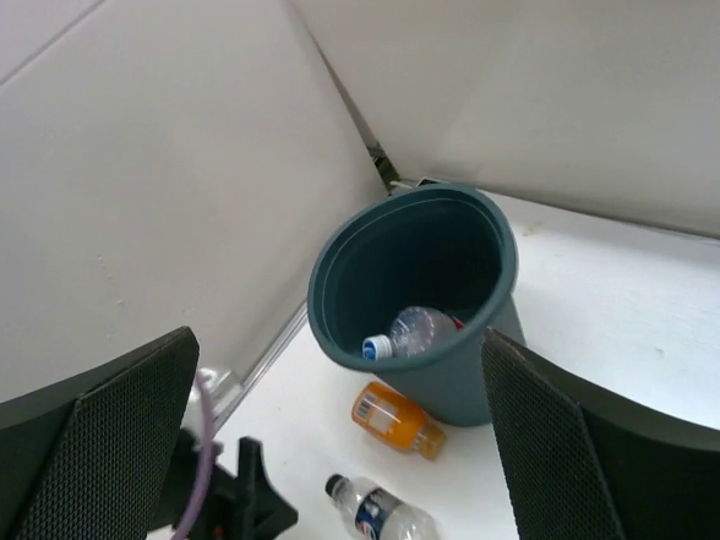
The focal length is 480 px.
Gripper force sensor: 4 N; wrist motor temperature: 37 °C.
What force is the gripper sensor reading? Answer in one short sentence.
The gripper force sensor reads 4 N.

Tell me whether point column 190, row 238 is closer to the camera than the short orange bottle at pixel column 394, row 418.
no

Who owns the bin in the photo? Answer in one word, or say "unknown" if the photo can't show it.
Unknown

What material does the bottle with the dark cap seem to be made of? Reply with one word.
Plastic

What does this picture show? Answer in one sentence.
Two dark gripper fingers frame a white surface with a dark teal bin that has a clear bottle inside, while an orange bottle and another clear bottle lie outside it.

